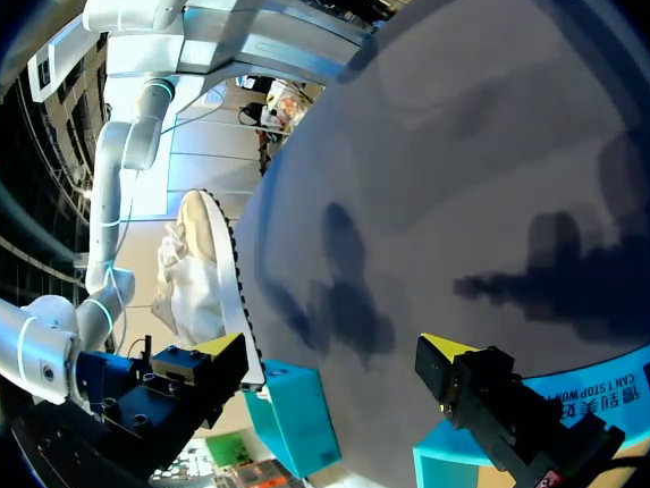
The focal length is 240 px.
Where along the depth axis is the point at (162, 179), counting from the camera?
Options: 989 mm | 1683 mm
1683 mm

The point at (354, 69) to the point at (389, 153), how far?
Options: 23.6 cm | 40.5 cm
23.6 cm

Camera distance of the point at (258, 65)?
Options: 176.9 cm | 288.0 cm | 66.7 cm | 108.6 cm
66.7 cm

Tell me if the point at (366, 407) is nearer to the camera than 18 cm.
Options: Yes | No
No

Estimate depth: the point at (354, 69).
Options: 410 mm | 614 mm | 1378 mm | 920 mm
410 mm

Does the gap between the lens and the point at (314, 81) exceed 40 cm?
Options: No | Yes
Yes

